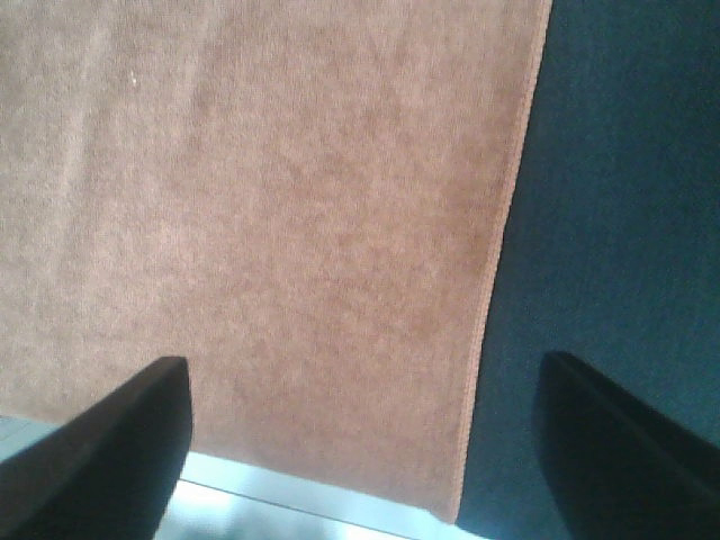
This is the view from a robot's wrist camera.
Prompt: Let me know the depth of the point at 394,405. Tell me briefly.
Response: 27.6 cm.

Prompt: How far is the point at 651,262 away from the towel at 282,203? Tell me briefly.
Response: Straight line: 16.8 cm.

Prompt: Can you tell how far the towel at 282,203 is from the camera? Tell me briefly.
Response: 27.5 cm or so.

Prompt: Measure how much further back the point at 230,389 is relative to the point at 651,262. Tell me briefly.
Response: About 6.1 cm further away.

